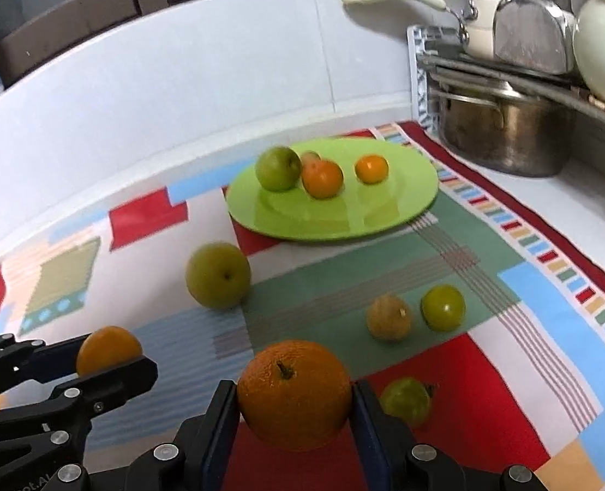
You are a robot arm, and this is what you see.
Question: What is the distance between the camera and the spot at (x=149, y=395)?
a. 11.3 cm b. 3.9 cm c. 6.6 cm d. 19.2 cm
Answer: d

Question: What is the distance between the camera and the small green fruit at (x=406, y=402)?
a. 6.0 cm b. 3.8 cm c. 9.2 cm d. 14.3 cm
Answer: d

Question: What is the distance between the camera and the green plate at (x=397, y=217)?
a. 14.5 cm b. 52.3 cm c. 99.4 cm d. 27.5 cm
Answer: d

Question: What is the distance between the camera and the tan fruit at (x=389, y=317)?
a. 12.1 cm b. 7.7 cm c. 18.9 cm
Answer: c

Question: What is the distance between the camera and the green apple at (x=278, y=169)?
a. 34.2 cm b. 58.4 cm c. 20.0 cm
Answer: a

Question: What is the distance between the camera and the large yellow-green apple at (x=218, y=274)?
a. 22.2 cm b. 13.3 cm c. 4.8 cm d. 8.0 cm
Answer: a

